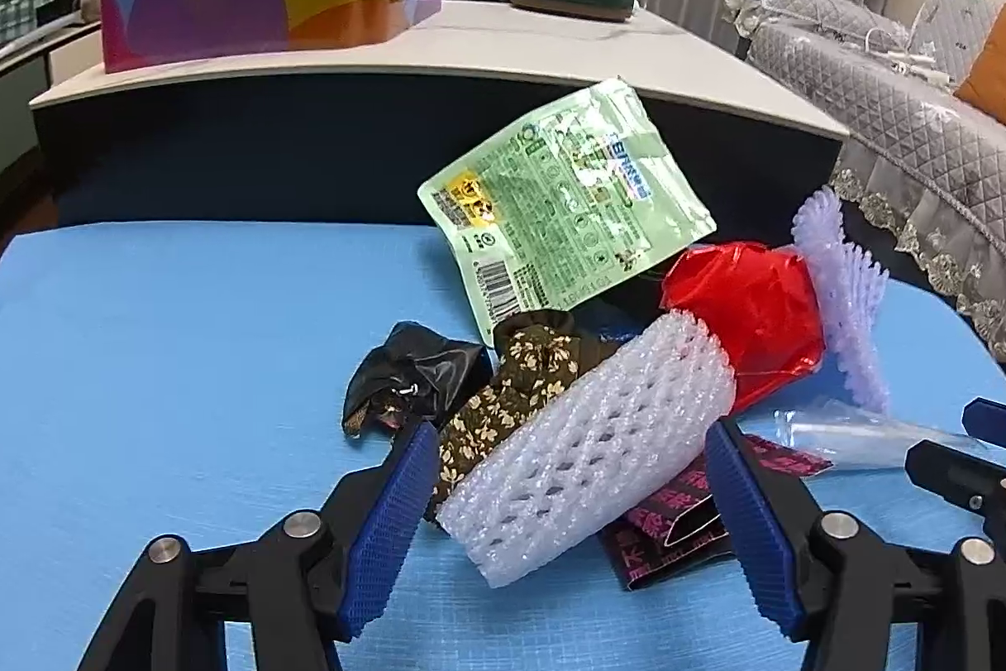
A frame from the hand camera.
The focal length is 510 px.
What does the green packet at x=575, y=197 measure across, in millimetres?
112 millimetres
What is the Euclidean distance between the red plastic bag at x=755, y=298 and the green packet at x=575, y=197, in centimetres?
9.1 centimetres
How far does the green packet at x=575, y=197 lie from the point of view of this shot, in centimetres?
22.8 centimetres
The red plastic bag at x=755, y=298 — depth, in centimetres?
19.1 centimetres
